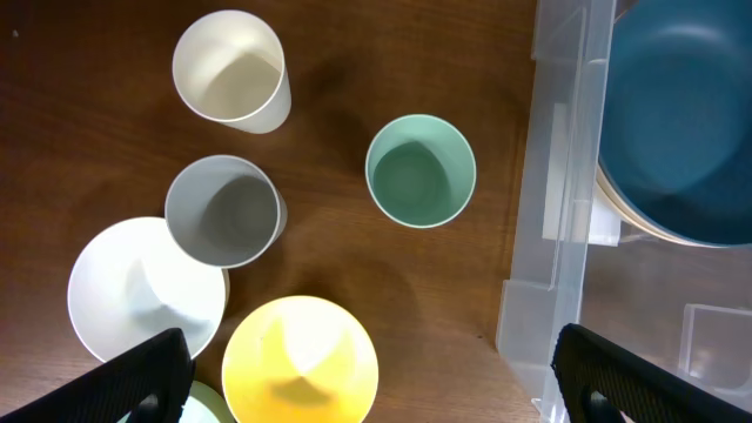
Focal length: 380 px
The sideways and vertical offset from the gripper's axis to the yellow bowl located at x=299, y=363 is 6.8 cm left and 19.5 cm down.
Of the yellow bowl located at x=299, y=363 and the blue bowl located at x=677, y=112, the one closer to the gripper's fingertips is the yellow bowl.
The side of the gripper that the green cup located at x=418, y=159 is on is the right.
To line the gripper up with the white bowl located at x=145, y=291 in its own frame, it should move 20.3 cm left and 13.6 cm down.
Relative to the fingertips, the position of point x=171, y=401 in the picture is lower.
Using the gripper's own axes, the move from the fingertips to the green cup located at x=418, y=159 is 3.7 cm right, 3.4 cm down and 25.2 cm forward.
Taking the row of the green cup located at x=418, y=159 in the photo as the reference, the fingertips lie below it.
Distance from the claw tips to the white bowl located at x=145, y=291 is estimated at 31.3 cm.
